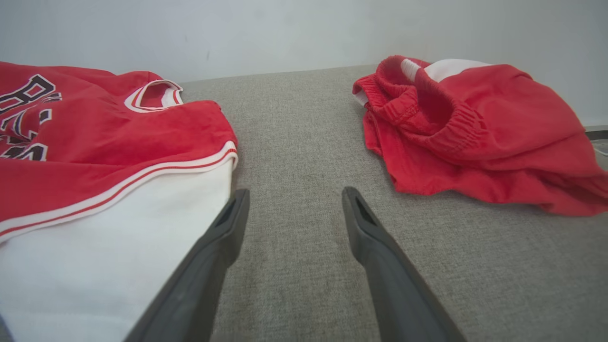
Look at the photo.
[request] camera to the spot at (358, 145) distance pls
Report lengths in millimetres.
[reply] 188 mm
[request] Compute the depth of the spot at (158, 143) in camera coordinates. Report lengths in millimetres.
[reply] 170 mm
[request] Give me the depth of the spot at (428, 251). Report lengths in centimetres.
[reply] 12.8 cm
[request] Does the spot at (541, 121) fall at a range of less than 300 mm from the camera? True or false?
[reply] true
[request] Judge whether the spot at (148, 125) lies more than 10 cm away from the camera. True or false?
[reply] true
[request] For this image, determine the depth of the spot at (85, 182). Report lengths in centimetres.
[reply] 15.1 cm
